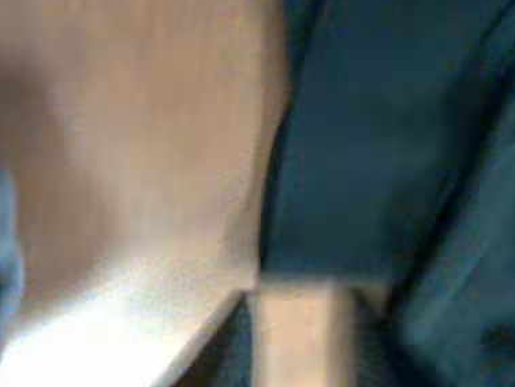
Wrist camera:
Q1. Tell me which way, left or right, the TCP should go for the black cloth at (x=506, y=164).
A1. Right

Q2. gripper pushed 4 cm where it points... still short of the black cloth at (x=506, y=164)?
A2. Yes

